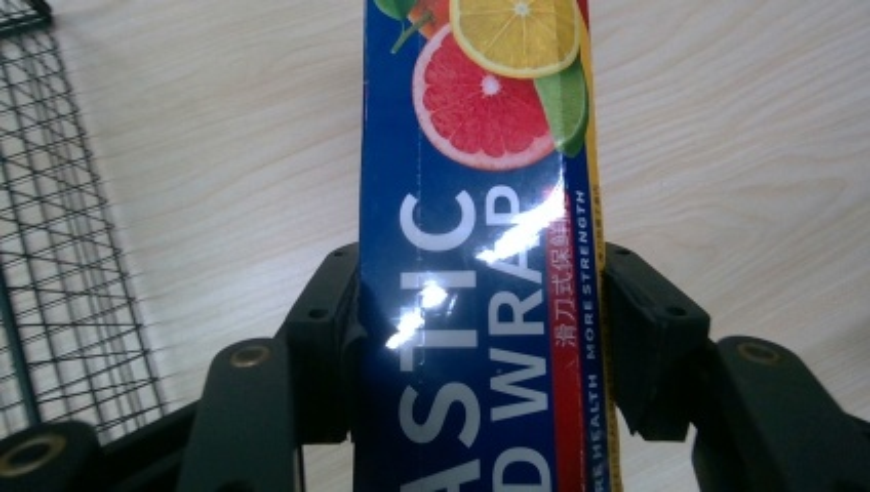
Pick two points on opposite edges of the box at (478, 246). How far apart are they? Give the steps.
Actual span ≈ 4.5 cm
Opposite edges: (362, 246), (602, 246)
Span in the image = 602 − 362 = 240 px
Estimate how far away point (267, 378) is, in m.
0.063
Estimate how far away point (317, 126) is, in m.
0.237
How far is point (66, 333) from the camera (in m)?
0.212
